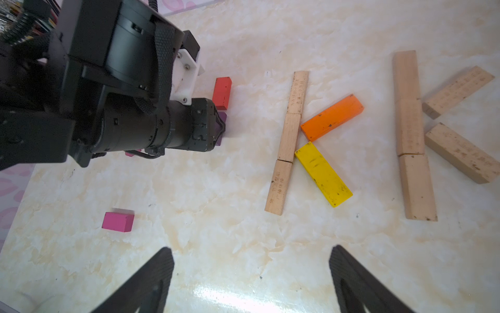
**Question:** find the forward offset of the orange block at [348, 108] from the fingertips along the tool axis
1) 128.9 cm
2) 20.7 cm
3) 70.1 cm
4) 38.1 cm
**Answer:** 2

**Question:** Along the gripper's forward direction, how far do the fingertips have left to the magenta painted block at [117, 221]?
1) 33.8 cm
2) 18.4 cm
3) 61.9 cm
**Answer:** 2

**Question:** How far to the side of the end effector does the yellow block at [327, 179] lie?
1) right: 11.0 cm
2) left: 11.0 cm
**Answer:** 1

**Question:** How far in the gripper's pointing direction does the yellow block at [327, 179] lie beyond the fingertips?
1) 7.3 cm
2) 14.7 cm
**Answer:** 2

**Question:** Calculate the end-effector-frame translation, excluding approach, that aligns the gripper with the orange block at [348, 108].
1) left: 15.0 cm / down: 3.1 cm
2) right: 15.0 cm / down: 3.1 cm
3) right: 15.0 cm / up: 3.1 cm
4) left: 15.0 cm / up: 3.1 cm
**Answer:** 3

**Question:** Which way must you shift to be aligned with the magenta painted block at [117, 221]: left or right?
1) left
2) right
**Answer:** 1

